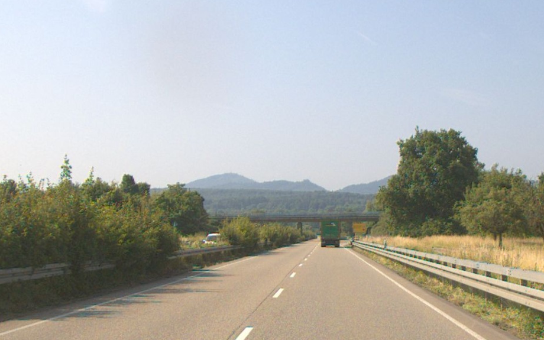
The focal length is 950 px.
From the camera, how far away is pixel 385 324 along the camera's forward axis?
16581 millimetres

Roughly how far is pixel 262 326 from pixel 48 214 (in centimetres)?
1023

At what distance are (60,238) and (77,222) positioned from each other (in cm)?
226

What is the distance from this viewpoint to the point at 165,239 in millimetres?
36724

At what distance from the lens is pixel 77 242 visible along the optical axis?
25562mm

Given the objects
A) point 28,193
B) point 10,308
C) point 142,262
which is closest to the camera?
point 10,308

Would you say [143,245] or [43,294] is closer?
[43,294]

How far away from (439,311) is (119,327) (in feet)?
23.1

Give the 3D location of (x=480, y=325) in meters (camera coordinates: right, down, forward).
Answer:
(3.64, 2.58, 16.33)

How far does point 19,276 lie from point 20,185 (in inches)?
153

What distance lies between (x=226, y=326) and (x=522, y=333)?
4910 millimetres

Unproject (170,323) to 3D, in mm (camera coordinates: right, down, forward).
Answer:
(-1736, 2500, 16423)

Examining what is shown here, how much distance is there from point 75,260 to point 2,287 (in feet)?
17.3

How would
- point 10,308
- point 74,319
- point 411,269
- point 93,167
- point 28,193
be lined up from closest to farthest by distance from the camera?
point 74,319
point 10,308
point 28,193
point 93,167
point 411,269

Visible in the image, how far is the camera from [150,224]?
32867mm

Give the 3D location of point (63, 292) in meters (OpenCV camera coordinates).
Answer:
(-5.36, 3.04, 25.01)

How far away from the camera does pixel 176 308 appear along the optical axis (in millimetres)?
19569

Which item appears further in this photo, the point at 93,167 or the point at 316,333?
the point at 93,167

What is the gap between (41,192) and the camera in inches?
890

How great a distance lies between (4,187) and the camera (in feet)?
72.0

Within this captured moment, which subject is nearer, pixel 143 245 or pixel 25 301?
pixel 25 301

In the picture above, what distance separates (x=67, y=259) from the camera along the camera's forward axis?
24.8 m

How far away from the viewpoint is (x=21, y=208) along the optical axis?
71.2ft
